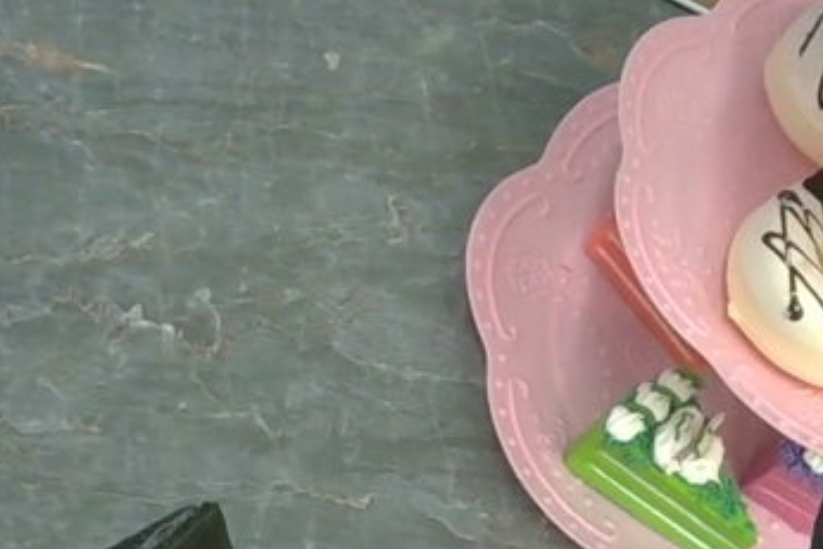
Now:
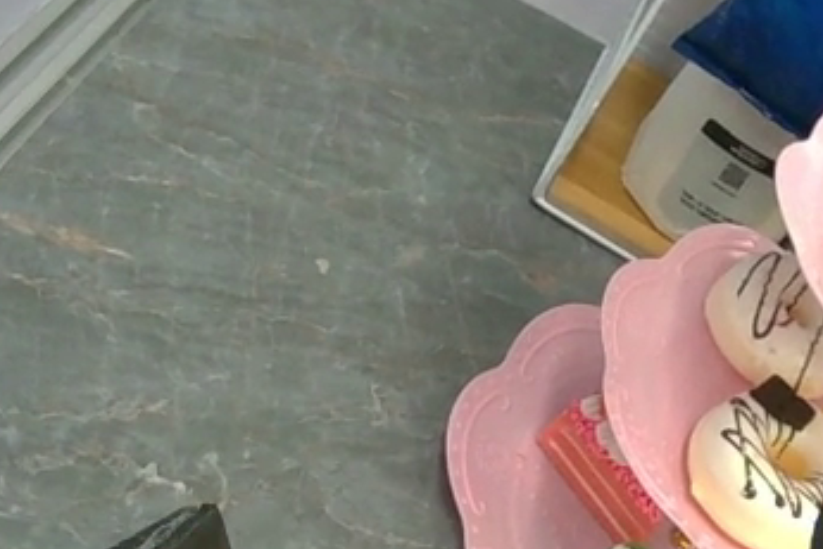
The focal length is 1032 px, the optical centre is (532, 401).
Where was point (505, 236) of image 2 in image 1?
[555, 3]
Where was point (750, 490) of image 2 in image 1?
[795, 311]
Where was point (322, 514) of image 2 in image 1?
[329, 350]
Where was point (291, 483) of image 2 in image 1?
[294, 317]
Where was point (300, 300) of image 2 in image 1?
[306, 104]
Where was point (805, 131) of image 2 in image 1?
out of view
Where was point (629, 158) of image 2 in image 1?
out of view
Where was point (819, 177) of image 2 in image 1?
out of view
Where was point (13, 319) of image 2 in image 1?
out of view
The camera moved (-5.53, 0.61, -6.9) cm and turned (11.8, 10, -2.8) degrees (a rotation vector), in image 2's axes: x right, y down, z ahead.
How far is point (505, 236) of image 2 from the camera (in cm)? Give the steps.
Same point in image 1: (555, 3)
Lens distortion: small
Without the rotation = (555, 3) rotated by (-11.8, -10, 2.8) degrees = (390, 227)
Parallax in x = 390 - 505 = -115 px
Pixels from centre = 390 - 532 = -142 px
Depth = (focal length · move right - pixels from centre · move ahead) / parallax = (1032 · (-5.53) - (-142) · (-6.9)) / (-115) = (-5706.96 - 979.8) / (-115) = -6686.76 / (-115) = 58.1 cm
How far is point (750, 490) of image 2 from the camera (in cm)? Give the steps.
Same point in image 1: (795, 311)
Lens distortion: small
Without the rotation = (795, 311) rotated by (-11.8, -10, 2.8) degrees = (609, 533)
Parallax in x = 609 - 750 = -141 px
Pixels from centre = 609 - 532 = 77 px
Depth = (focal length · move right - pixels from centre · move ahead) / parallax = (1032 · (-5.53) - 77 · (-6.9)) / (-141) = (-5706.96 - (-531.3)) / (-141) = -5175.66 / (-141) = 36.7 cm
